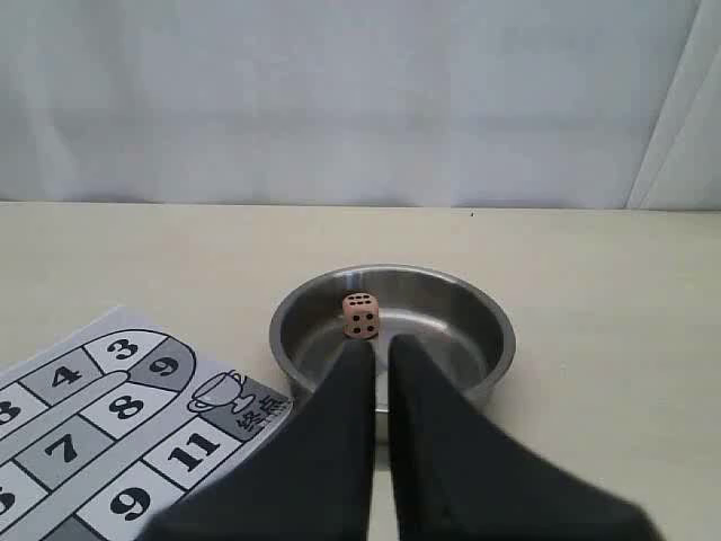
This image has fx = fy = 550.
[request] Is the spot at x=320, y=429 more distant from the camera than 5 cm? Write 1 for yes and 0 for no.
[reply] 1
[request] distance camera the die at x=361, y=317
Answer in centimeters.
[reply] about 45.2 cm
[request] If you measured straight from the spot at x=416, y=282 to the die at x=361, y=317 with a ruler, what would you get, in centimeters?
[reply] about 6.3 cm
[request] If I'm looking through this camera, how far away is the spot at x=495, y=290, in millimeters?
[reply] about 537 mm
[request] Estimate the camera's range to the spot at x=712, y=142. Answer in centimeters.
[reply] about 66.2 cm
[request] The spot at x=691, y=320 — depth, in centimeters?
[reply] about 49.9 cm
